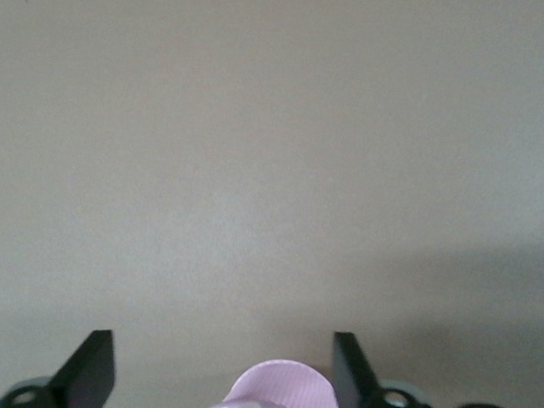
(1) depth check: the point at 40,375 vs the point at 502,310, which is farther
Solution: The point at 40,375
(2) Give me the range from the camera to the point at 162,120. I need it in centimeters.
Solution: 33 centimetres
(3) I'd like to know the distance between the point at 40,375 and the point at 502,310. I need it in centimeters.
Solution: 34 centimetres
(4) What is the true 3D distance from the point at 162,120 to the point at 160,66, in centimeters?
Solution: 5 centimetres
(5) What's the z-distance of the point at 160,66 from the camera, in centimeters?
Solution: 34 centimetres
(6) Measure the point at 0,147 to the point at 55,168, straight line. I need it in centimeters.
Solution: 6 centimetres
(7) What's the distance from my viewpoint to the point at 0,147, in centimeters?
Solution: 35 centimetres
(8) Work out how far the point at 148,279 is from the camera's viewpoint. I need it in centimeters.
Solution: 32 centimetres
